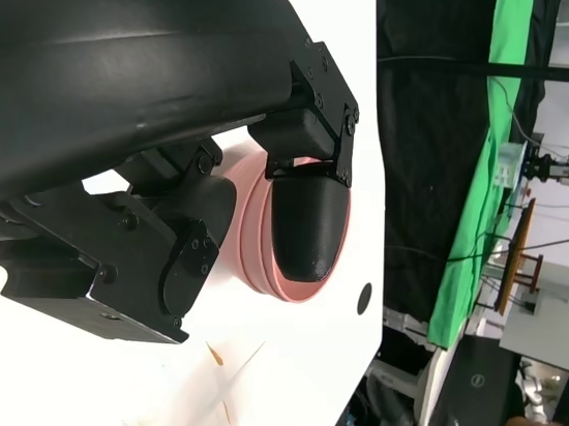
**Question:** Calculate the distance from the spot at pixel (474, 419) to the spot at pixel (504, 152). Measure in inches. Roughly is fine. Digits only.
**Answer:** 38

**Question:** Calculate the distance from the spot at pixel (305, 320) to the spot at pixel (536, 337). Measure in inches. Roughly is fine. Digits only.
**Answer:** 49

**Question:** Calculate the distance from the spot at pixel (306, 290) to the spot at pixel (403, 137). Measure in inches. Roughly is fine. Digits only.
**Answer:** 26

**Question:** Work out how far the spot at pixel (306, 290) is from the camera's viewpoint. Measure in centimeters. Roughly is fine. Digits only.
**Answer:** 33

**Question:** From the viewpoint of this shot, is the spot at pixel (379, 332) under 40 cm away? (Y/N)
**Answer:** N.

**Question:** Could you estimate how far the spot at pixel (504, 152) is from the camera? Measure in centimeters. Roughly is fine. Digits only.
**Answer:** 100

